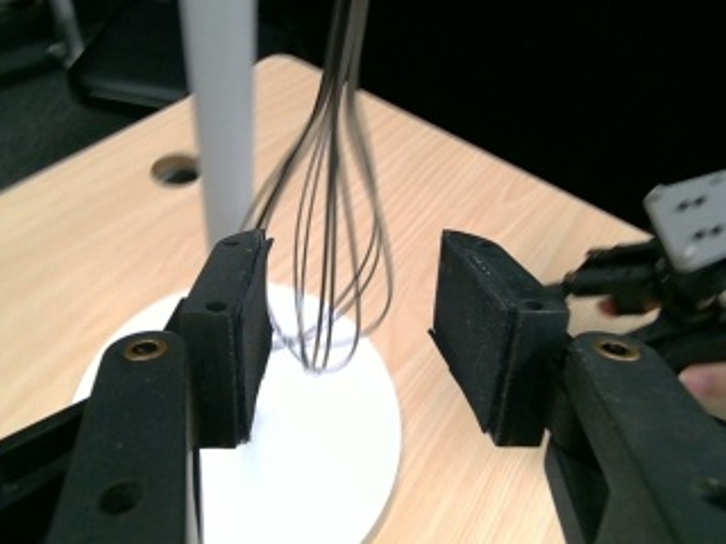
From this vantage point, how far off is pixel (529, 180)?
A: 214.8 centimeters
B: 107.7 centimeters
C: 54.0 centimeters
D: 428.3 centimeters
C: 54.0 centimeters
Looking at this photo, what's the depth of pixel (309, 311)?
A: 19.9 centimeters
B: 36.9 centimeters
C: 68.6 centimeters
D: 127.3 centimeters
B: 36.9 centimeters
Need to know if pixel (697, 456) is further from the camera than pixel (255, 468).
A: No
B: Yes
A: No
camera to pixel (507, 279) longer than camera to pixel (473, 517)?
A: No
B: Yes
A: No
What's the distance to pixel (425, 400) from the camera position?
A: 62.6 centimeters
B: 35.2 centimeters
B: 35.2 centimeters
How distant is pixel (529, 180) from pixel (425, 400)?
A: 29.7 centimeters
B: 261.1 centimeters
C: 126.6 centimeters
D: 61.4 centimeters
A: 29.7 centimeters
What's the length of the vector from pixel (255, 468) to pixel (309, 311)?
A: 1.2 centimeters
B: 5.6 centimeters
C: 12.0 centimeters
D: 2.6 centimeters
C: 12.0 centimeters
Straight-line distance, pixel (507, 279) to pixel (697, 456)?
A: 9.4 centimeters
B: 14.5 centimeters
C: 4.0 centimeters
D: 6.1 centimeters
C: 4.0 centimeters
